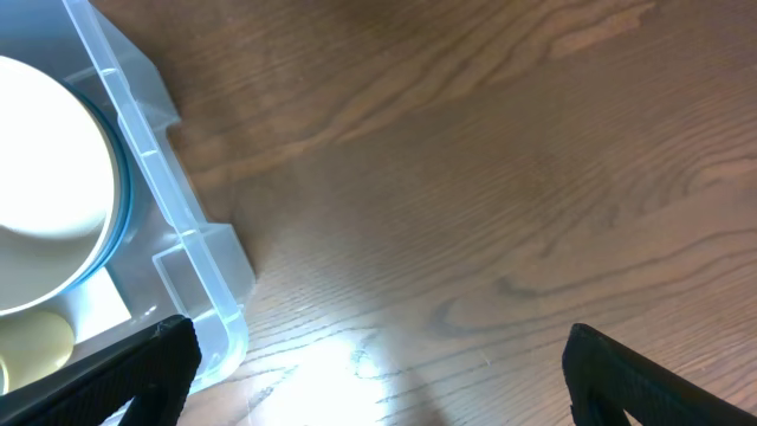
### How far left or right of the fingertips is the container @ <180, 271>?
Left 17.7cm

### How far forward must the end effector still travel before its fingertips come level with the container @ <180, 271>?
21.8cm

